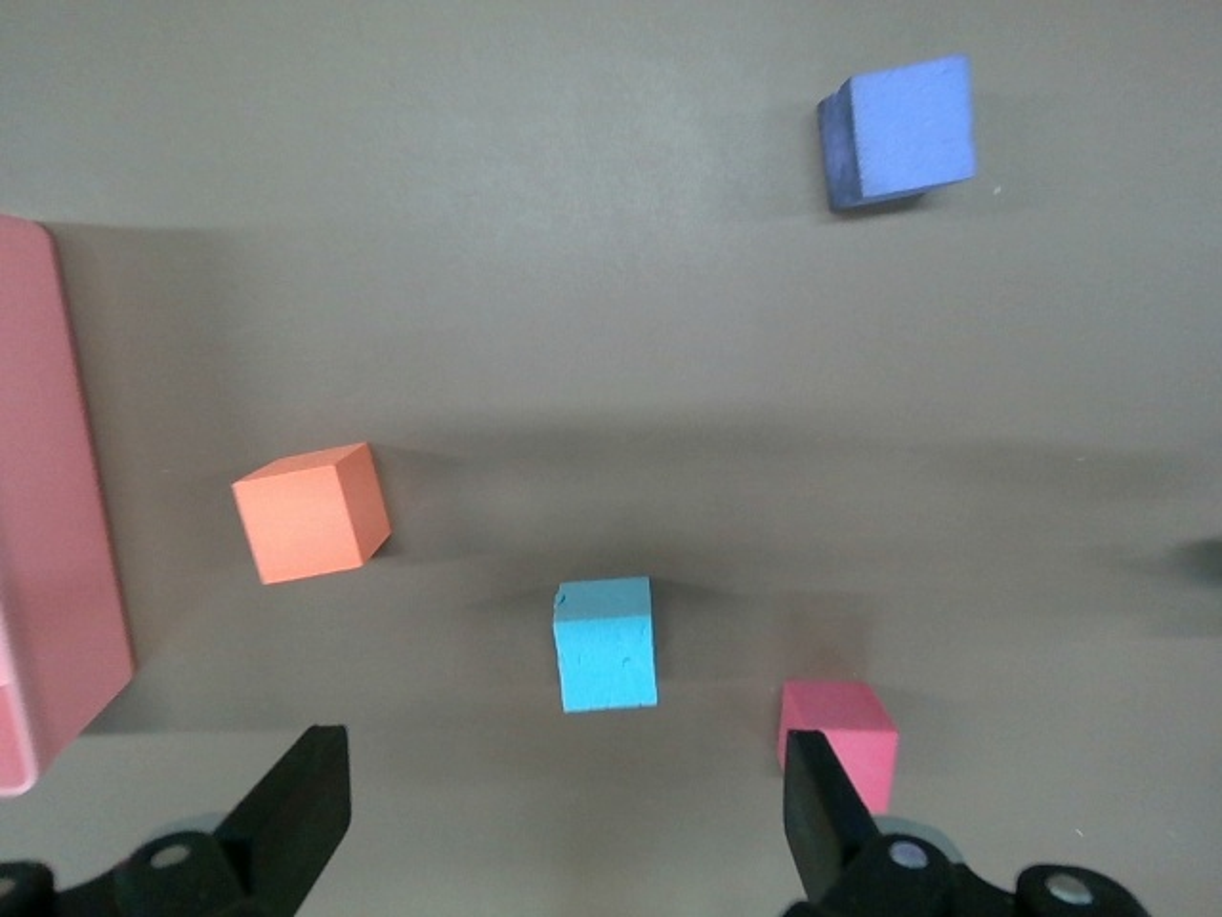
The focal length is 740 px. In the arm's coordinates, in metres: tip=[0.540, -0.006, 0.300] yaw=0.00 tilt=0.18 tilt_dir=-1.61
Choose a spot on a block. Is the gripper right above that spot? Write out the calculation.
Block: at (312, 507)
Going straight down, the gripper lands at: (602, 434)
Offset right in the picture ≈ -0.162 m
Offset up in the picture ≈ -0.024 m
Picture right, in the arm's axes = (cos(yaw), sin(yaw)) = (cos(0.00), sin(0.00)) = (1.000, 0.000)
Picture up, in the arm's axes = (-sin(yaw), cos(yaw)) = (0.000, 1.000)
Move = offset right × picture right + offset up × picture up = -0.162 × (1.000, 0.000) + (-0.024) × (0.000, 1.000) = (-0.162, -0.024) m
Goal = tip + move = (0.540, -0.006) + (-0.162, -0.024) = (0.378, -0.030) m
Length of the move = √((-0.162)² + (-0.024)²) = 0.164 m
Lined up (within 0.02 m)? 0.164 ≥ 0.02, so no
